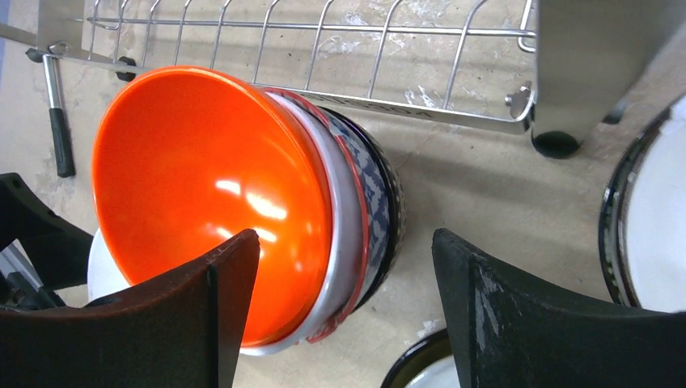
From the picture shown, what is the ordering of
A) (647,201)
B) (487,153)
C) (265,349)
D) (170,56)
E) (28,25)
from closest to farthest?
(647,201)
(265,349)
(487,153)
(170,56)
(28,25)

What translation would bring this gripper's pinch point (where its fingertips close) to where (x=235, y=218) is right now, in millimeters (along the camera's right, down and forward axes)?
(-51, -6, 13)

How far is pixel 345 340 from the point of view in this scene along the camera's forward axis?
0.781 feet

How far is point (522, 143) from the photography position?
18.2cm

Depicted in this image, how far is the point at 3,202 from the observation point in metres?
0.26

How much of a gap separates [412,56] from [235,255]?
6.21 inches

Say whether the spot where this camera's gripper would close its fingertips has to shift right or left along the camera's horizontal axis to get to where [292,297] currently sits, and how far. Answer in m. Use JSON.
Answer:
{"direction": "left", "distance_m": 0.020}

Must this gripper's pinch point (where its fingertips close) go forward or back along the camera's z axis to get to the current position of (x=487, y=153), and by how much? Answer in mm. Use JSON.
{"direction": "forward", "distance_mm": 41}

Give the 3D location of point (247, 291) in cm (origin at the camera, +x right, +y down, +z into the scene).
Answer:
(-3.8, 3.4, 13.1)

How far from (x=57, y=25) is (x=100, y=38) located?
0.11 meters

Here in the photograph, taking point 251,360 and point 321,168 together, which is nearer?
point 321,168

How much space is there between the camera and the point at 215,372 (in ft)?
0.33

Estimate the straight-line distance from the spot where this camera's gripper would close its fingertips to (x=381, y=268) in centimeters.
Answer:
2.1

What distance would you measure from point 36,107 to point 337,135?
522 millimetres

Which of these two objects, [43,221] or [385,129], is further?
[43,221]

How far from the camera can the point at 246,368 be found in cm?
28.5

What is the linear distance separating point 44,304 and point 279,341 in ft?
1.63

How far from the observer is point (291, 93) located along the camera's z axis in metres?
0.14

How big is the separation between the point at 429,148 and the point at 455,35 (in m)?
0.06

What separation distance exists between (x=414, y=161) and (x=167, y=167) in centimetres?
13.2

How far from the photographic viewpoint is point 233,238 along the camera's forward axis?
12.9cm

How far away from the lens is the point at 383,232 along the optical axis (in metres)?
0.14

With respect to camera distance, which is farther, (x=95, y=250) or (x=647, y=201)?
(x=95, y=250)

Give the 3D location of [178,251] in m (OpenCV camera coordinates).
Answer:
(-0.082, 0.025, 0.166)

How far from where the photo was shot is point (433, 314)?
20.8 cm

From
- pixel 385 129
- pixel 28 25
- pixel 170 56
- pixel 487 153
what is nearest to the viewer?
pixel 487 153

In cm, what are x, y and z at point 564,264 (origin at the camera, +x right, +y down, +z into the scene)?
(10.8, 3.3, 17.5)
